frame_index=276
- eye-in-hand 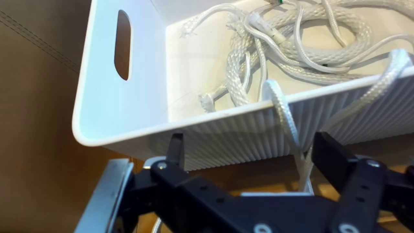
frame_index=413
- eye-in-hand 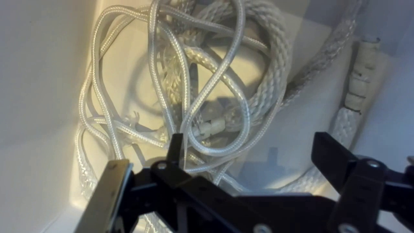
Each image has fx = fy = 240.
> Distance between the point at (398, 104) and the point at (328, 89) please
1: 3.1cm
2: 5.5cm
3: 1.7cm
2
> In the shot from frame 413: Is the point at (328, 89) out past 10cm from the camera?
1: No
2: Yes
2
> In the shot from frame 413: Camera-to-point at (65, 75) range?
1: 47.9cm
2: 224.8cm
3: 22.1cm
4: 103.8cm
3
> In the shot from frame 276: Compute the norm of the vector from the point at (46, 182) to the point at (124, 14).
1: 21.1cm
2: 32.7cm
1
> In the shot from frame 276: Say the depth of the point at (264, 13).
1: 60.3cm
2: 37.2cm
2
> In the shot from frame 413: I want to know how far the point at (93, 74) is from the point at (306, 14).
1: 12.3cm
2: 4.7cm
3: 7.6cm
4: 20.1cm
4
